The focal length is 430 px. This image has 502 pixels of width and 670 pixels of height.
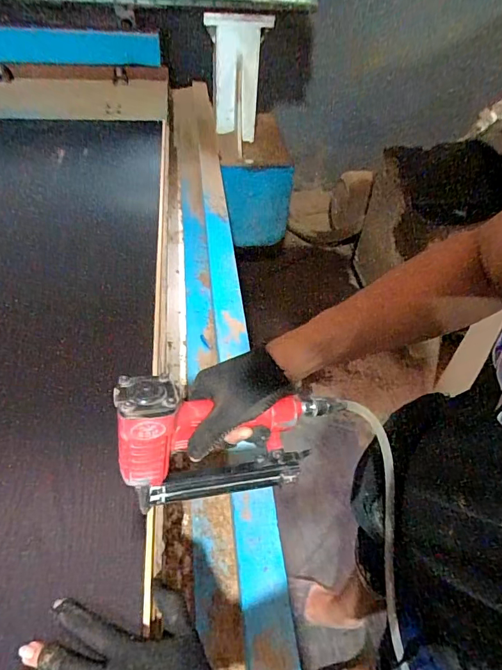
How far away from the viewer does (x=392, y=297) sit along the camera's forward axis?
17.67 inches

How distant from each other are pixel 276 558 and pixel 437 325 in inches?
15.61

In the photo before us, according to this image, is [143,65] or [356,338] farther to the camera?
[143,65]

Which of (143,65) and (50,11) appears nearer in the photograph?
(50,11)

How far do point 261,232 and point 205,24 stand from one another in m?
0.755

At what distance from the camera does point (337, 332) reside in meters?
0.447

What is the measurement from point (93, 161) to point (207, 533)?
39.21 inches

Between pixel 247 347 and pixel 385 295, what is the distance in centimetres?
47.6

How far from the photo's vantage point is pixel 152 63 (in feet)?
5.004

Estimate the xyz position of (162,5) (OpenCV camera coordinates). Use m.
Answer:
(-0.241, -0.897, 1.181)

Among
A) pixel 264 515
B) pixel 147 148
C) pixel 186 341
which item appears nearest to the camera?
pixel 264 515

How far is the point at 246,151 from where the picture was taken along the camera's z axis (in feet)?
5.888

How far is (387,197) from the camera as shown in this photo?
1885 millimetres

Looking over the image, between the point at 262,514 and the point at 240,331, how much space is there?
15.42 inches

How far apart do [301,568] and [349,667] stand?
27.5 centimetres

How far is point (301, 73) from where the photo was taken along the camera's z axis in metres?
1.797

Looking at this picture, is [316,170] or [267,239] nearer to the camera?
[267,239]

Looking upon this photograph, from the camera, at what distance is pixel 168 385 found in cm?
43.1

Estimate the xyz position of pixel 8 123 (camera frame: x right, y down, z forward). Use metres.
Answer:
(-0.615, -0.536, 1.102)

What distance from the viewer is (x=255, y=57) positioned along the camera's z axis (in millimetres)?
1486

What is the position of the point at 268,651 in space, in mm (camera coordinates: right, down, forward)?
(22, 397, 545)

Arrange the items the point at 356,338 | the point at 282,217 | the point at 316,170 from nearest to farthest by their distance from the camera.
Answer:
the point at 356,338 → the point at 282,217 → the point at 316,170

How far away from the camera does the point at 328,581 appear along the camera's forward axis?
135.0cm
